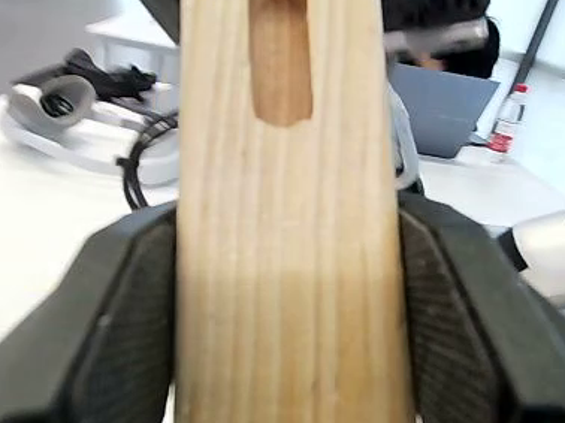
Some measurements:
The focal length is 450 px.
At what distance from the camera does the loose leg seen at (x=284, y=256) appear in mm? Reply in plain English. Roughly 80 mm from the viewpoint.
Please give distance of pixel (x=498, y=272) from the loose leg seen at (x=284, y=256). Use mm. Reply in plain English. 33 mm or so.
At what distance from the camera does pixel (x=353, y=360) appear in mm? Reply in plain English. About 78 mm.
Distance from camera: which is greater, pixel (x=498, y=272) or pixel (x=82, y=91)? Reply in plain English. Pixel (x=82, y=91) is more distant.
From the camera, how far is pixel (x=145, y=313) in mm? Reply in plain English. Pixel (x=145, y=313) sits about 70 mm away.
